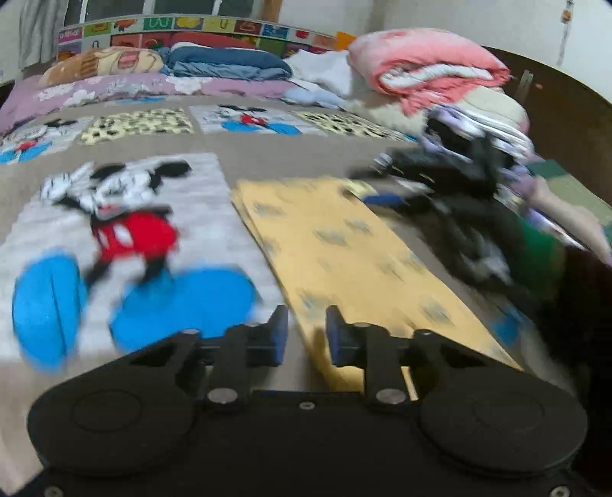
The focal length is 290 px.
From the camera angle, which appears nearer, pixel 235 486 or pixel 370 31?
pixel 235 486

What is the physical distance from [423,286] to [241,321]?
16.3 cm

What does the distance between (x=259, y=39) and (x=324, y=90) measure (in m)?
0.67

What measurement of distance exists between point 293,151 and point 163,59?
92.3 centimetres

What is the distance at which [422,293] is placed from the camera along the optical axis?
0.24m

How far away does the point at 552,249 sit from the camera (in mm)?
209

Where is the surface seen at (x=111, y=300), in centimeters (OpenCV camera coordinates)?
(-14.3, 3.9, 17.0)

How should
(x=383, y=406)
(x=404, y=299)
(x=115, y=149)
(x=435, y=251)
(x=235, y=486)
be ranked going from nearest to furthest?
1. (x=235, y=486)
2. (x=383, y=406)
3. (x=404, y=299)
4. (x=435, y=251)
5. (x=115, y=149)

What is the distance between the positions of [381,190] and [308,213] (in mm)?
177

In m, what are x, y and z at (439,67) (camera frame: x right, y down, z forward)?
(0.467, -0.640, 0.790)

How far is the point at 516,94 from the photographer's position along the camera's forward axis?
0.85 metres

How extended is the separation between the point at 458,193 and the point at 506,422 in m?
0.29

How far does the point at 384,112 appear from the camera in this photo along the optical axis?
0.93 meters

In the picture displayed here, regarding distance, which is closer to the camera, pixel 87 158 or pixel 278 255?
pixel 278 255

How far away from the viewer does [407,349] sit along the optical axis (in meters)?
0.09

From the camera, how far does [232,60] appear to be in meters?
0.99

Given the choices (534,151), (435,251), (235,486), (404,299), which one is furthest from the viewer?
(534,151)

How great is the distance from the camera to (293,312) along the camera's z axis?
0.20 metres

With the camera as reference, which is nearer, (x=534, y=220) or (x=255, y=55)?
(x=534, y=220)

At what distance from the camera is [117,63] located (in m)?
0.79

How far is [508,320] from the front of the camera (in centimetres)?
23.8

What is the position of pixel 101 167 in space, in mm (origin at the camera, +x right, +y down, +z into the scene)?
(-317, -123, 341)

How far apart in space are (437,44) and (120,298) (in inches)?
45.77
